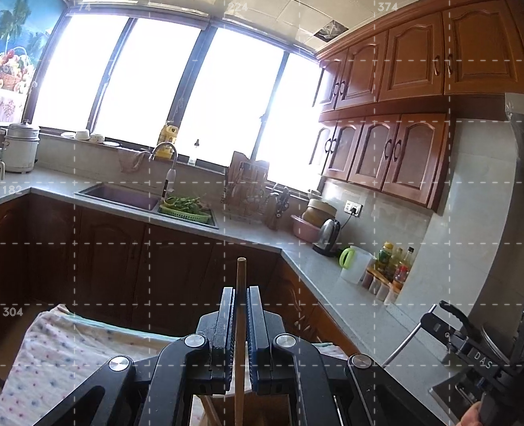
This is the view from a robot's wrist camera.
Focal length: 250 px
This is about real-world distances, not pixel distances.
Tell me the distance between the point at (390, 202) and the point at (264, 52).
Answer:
4.9ft.
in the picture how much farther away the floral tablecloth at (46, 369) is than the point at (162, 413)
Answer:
0.6ft.
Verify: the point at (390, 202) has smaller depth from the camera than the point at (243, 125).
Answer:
Yep.
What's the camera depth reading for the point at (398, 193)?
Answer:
3.2ft.
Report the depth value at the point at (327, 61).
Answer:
5.3ft.
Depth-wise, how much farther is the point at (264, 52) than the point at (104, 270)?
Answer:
2.2ft.
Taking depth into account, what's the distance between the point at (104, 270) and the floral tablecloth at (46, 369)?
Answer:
3.1ft.
